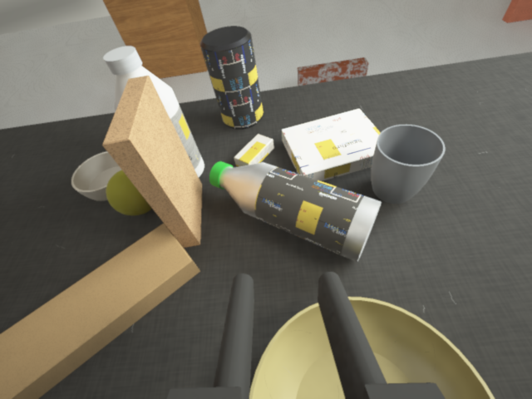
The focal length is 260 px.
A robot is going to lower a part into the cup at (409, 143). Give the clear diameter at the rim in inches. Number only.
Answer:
2.2
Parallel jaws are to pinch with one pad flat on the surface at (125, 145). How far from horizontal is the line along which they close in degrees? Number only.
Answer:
0
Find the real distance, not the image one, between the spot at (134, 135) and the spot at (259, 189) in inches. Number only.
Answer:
4.7
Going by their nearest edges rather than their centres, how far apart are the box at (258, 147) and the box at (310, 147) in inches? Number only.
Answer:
0.6
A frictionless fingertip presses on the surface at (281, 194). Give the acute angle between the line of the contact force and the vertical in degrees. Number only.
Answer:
25
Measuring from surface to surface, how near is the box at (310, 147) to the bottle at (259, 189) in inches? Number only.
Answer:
0.7
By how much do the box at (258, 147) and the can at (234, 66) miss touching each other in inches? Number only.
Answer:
1.5
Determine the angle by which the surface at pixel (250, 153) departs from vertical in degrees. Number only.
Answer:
89
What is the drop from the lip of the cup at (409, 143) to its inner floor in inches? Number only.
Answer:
2.4
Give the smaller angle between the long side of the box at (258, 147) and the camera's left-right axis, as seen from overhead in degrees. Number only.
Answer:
54
